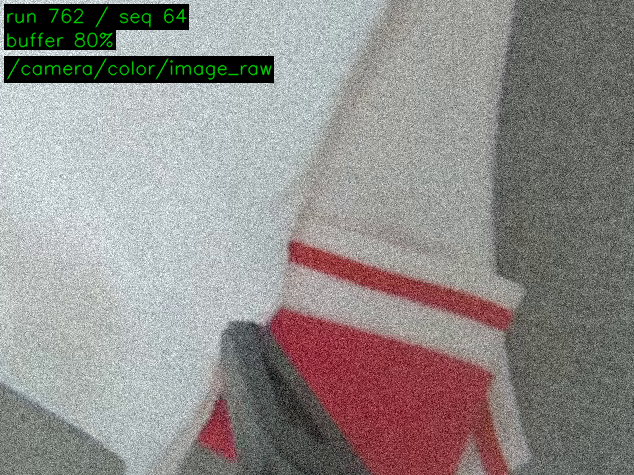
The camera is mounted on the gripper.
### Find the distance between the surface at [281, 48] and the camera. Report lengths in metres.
Approximately 0.116 m

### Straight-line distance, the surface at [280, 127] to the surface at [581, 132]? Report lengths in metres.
Approximately 0.048 m

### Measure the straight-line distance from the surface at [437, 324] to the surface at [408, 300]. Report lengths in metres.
Approximately 0.006 m

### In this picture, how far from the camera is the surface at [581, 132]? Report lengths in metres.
Approximately 0.132 m

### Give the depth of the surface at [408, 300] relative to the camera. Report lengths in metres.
Approximately 0.127 m

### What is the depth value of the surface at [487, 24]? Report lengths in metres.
Approximately 0.125 m

